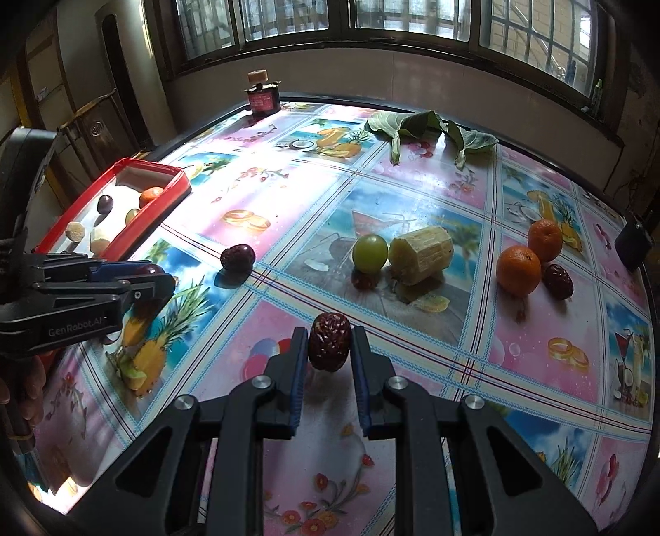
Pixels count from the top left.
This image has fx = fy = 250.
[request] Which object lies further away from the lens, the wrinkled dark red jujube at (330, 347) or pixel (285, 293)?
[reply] pixel (285, 293)
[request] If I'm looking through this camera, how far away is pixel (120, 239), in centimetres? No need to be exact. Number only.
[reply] 18
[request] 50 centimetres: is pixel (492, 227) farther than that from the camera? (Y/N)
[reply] N
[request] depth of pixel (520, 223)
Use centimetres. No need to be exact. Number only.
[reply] 20
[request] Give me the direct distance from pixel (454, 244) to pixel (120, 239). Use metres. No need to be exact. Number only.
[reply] 0.30
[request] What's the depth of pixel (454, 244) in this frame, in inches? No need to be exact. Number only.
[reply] 7
